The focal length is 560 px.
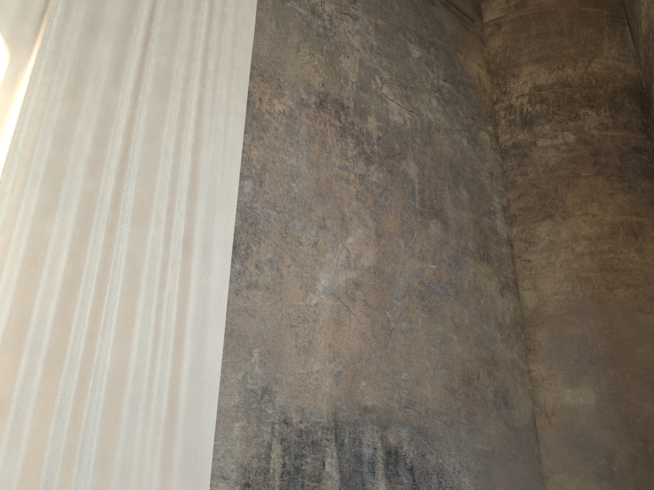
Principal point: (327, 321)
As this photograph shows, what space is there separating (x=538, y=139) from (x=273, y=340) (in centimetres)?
528

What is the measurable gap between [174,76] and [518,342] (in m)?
4.62

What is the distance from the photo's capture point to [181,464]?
3564 millimetres

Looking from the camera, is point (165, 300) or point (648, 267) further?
point (648, 267)

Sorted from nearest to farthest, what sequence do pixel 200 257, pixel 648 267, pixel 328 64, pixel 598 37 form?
pixel 200 257
pixel 328 64
pixel 648 267
pixel 598 37

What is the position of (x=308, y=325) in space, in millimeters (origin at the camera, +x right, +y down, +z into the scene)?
(-155, 36, 4774)

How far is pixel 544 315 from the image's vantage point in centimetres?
670

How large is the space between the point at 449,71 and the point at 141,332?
6.04m

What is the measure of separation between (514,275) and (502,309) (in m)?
0.63

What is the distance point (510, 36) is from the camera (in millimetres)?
8503

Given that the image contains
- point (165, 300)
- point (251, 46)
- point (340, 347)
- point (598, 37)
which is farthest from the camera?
point (598, 37)

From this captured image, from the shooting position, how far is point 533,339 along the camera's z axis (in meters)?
6.65

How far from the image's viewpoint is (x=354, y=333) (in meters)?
5.07

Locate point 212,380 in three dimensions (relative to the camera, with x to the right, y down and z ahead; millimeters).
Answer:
(-796, 418, 3918)

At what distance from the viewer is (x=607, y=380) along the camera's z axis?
6208 mm

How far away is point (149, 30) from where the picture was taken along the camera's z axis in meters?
4.50

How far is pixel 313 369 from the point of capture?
15.3 ft

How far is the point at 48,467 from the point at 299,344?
212 cm

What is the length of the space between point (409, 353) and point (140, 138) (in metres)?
3.02

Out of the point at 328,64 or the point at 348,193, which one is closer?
the point at 348,193

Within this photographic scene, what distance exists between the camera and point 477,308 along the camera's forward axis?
20.7ft

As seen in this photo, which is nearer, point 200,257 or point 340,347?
point 200,257

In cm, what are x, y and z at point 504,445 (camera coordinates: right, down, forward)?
(184, 130, 583)
